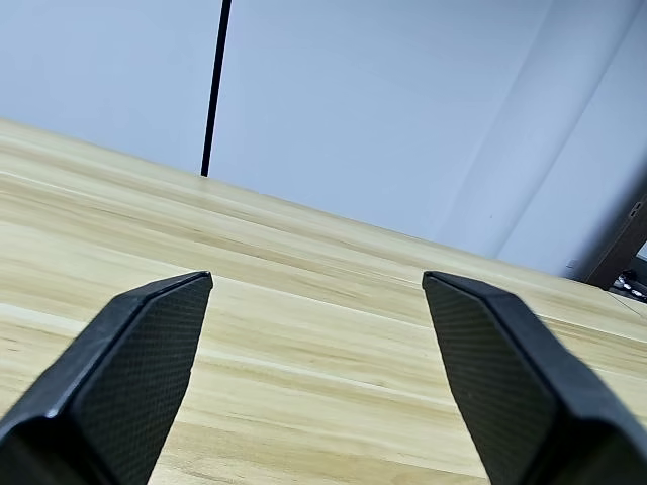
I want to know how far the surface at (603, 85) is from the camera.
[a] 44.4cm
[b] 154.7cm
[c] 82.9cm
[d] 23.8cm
c
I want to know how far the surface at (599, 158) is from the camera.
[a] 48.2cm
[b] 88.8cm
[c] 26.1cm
b
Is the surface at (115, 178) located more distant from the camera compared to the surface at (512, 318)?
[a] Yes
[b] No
a
